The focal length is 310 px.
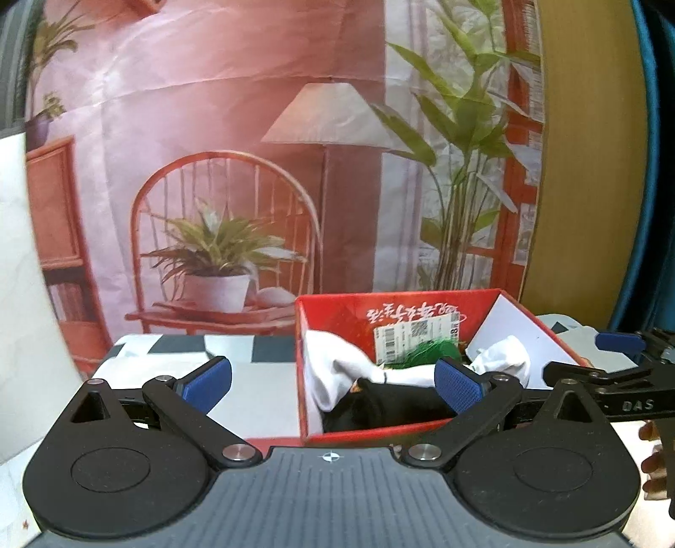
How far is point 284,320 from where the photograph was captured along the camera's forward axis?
68.9cm

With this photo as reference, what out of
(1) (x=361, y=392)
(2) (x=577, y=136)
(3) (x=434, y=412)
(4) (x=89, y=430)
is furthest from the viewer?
(2) (x=577, y=136)

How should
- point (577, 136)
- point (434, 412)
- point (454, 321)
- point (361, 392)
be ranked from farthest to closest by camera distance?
point (577, 136)
point (454, 321)
point (361, 392)
point (434, 412)

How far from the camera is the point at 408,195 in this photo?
1.968 feet

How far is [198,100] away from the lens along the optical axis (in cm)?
48.3

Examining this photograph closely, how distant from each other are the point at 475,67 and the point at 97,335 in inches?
42.89

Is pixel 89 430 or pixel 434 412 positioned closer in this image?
pixel 89 430

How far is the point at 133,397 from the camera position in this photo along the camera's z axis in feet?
0.272

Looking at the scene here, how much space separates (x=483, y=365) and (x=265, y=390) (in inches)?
11.39

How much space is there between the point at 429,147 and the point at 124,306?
2.495 feet

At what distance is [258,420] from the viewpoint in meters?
0.367

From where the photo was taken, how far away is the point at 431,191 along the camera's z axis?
0.598 metres

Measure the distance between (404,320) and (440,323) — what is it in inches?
2.27

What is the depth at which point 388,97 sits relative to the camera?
20.27 inches

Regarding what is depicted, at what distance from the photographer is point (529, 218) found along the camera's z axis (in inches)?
24.85

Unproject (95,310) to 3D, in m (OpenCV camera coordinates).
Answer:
(-0.584, 0.063, 0.621)

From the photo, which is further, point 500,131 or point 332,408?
point 500,131

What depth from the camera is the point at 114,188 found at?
525mm

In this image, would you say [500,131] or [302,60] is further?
[500,131]

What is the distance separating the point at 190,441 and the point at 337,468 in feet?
0.118

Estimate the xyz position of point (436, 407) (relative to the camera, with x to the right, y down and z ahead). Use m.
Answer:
(0.087, 0.103, 0.240)

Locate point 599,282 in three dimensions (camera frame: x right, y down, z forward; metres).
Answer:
(0.668, -0.006, 0.578)

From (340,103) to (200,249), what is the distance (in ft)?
1.297
